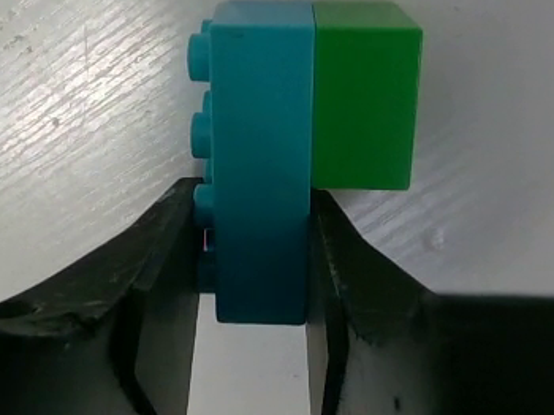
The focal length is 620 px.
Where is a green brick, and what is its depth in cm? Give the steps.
Position in the image: (368, 45)
Opposite edges: (316, 95), (417, 96)
Size in the image = sqrt((417 - 316)**2 + (96 - 95)**2) = 101 px
Actual size ~ 1.9 cm
Depth = focal length * actual size / size in the image = 620 * 1.9 / 101 = 11.7 cm
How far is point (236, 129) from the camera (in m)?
0.12
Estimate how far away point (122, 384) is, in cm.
7.1
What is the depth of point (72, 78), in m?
0.14
